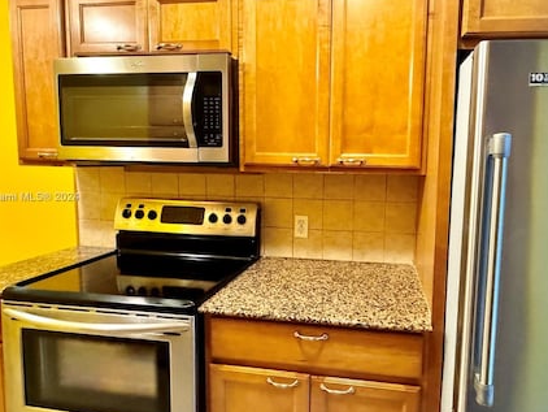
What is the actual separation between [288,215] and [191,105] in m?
0.74

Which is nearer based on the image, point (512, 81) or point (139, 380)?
point (512, 81)

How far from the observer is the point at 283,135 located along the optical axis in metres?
1.74

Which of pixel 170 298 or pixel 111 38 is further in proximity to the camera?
pixel 111 38

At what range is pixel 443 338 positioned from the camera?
1.30 meters

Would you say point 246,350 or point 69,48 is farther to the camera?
point 69,48

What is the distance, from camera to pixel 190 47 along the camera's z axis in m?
1.81

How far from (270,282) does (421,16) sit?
124cm

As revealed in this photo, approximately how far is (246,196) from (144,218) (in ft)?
1.78

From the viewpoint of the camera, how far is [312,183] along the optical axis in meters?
2.06

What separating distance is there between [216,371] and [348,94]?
1.19 m

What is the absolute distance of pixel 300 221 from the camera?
2.10 metres

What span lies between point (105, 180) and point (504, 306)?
2115 mm

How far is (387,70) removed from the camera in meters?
1.57

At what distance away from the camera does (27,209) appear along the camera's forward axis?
259 centimetres

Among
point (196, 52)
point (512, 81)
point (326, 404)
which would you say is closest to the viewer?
point (512, 81)

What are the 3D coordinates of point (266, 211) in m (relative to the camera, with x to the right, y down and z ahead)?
(-0.03, 0.03, 2.15)

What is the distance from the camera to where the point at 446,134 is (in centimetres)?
123

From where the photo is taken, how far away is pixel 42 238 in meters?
2.59

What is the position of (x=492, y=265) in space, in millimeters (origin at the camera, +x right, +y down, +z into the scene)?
(572, 156, 996)

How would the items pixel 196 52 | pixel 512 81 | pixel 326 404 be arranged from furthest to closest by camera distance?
pixel 196 52, pixel 326 404, pixel 512 81

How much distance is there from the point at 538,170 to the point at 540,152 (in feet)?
0.15

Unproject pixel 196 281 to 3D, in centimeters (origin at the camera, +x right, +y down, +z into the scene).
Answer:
(-32, 32, 181)
